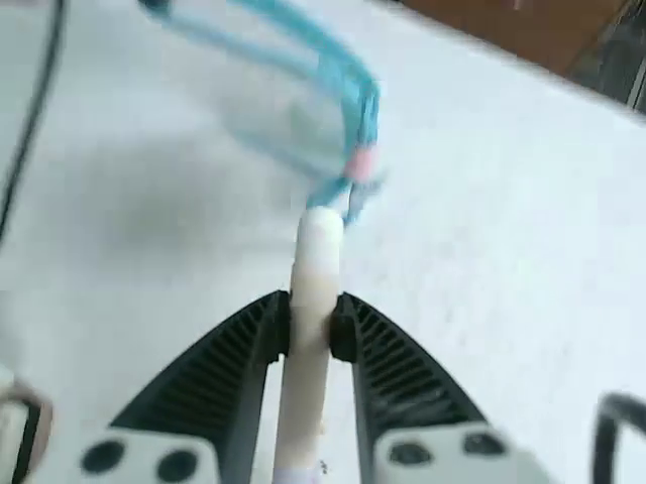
Query: which of the pouch at pixel column 303, row 111 and the spot at column 570, row 335 does the camera see from farther away
Result: pouch at pixel column 303, row 111
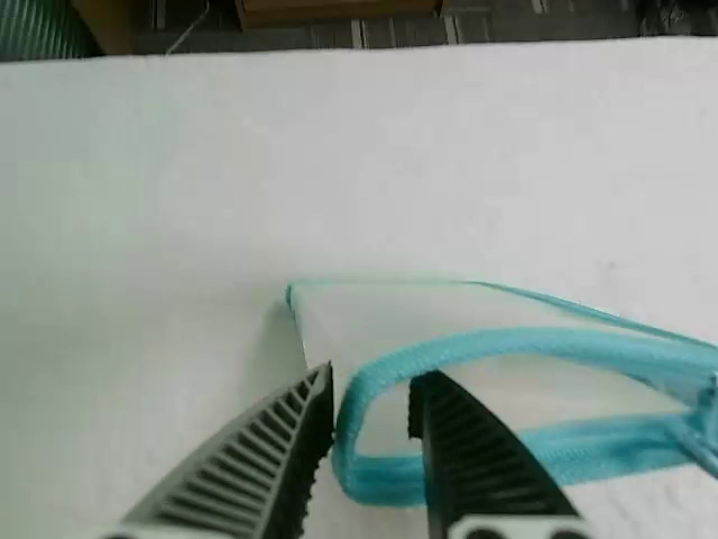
Query: which of the spot at column 150, row 468 and the spot at column 327, row 257 does the camera see from farther away
Result: spot at column 327, row 257
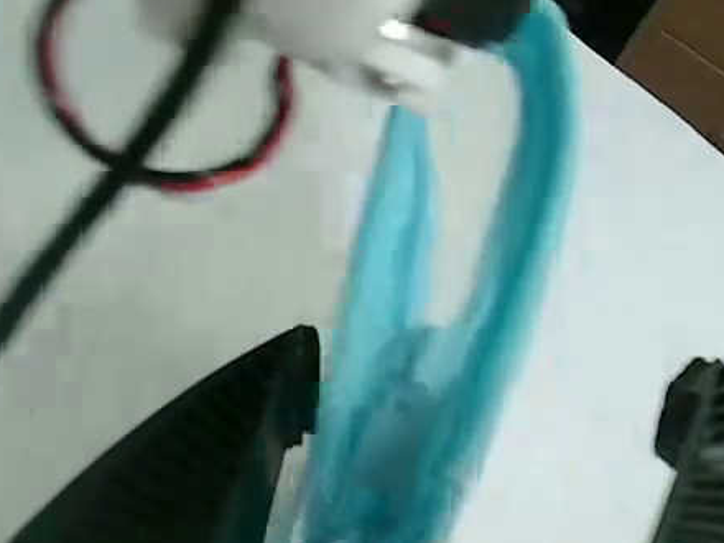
Query: which of the spot at column 510, row 501 and the spot at column 191, row 170 does the camera see from farther away
Result: spot at column 191, row 170
